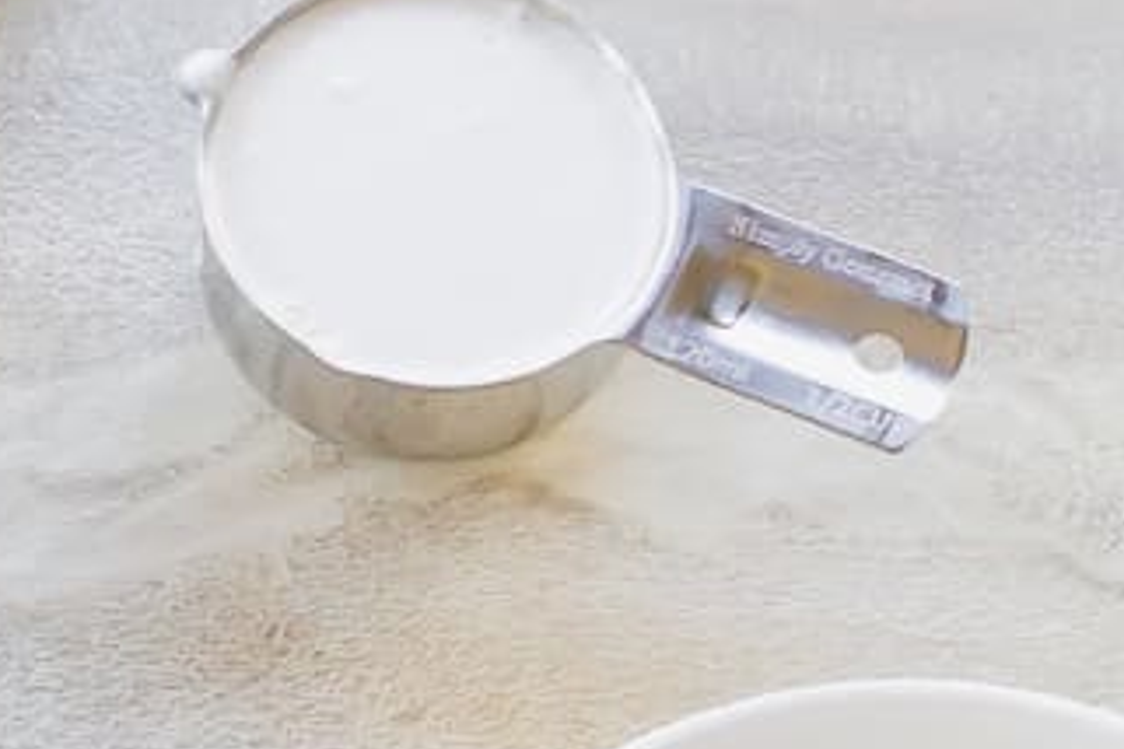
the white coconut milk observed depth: 77.4cm.
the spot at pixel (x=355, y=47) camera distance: 78.4cm.
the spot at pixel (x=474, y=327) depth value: 76.5cm.
